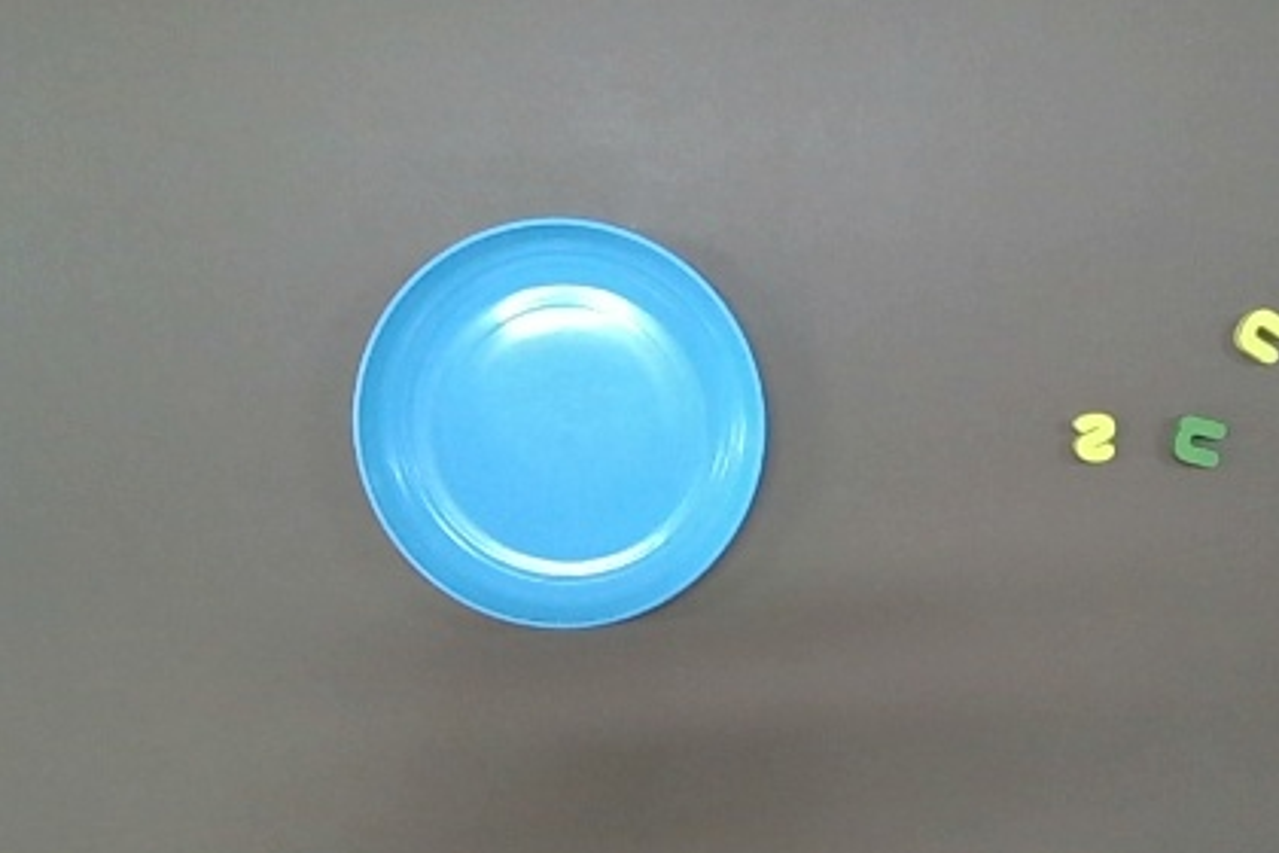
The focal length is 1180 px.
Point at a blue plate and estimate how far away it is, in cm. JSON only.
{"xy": [558, 400], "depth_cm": 58.2}
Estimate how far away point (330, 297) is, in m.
0.582
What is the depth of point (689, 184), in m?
0.577
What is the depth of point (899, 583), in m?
0.603
